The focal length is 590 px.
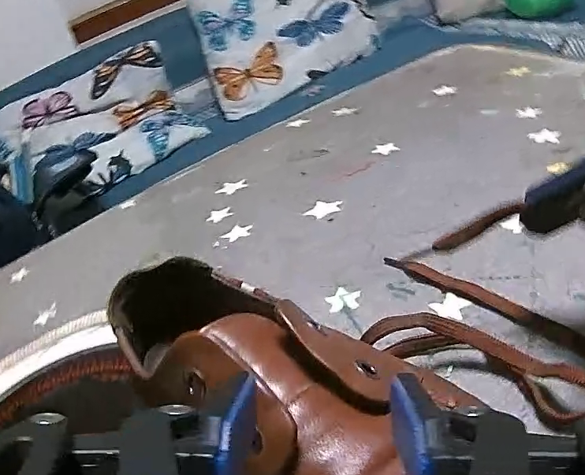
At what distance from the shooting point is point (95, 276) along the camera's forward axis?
1.595ft

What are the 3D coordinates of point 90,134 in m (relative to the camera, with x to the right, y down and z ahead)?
(-0.610, -0.310, 1.675)

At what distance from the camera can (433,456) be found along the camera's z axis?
9.3cm

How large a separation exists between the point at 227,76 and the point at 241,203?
54.36 inches

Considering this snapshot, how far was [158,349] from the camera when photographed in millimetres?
287

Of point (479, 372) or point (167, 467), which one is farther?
point (479, 372)

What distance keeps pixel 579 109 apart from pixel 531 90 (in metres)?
0.074

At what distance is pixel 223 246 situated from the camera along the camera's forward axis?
456 millimetres

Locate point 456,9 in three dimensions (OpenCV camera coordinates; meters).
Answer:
(0.592, -0.838, 1.976)

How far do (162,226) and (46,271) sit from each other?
0.126m

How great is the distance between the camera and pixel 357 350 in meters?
0.227

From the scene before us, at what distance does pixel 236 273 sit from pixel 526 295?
0.668 ft

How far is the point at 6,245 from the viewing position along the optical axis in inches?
46.90

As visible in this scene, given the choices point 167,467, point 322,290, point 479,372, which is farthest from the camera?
point 322,290

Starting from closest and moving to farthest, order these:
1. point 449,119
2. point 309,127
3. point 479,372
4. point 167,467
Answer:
1. point 167,467
2. point 479,372
3. point 449,119
4. point 309,127

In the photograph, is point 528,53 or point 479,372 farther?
point 528,53

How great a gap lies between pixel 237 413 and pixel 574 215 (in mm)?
181

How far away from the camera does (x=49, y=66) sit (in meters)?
1.793

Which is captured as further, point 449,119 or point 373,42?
point 373,42

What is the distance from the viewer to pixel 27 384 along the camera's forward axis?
1.267 ft

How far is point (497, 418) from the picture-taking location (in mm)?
101

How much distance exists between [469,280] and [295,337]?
0.158 metres

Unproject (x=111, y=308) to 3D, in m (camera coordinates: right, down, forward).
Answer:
(-0.087, 0.034, 0.272)
